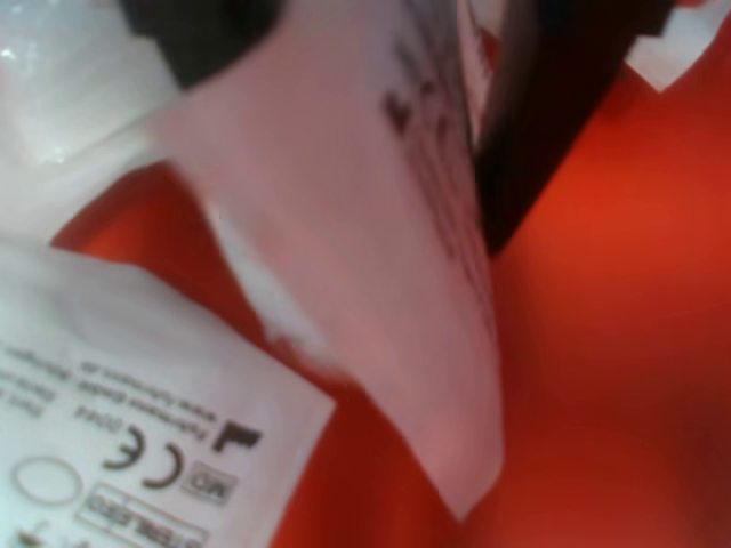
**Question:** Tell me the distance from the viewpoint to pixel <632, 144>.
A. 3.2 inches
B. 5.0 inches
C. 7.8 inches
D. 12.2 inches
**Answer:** B.

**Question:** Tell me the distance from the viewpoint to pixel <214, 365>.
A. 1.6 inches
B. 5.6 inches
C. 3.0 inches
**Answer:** C.

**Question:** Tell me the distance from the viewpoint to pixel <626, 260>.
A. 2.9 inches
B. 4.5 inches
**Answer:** B.

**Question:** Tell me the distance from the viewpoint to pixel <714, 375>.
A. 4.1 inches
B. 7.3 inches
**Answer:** A.

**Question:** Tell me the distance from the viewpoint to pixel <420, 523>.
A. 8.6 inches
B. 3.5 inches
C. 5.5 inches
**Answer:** B.

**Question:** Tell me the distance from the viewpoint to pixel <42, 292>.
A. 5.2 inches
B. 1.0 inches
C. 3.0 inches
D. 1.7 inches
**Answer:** C.

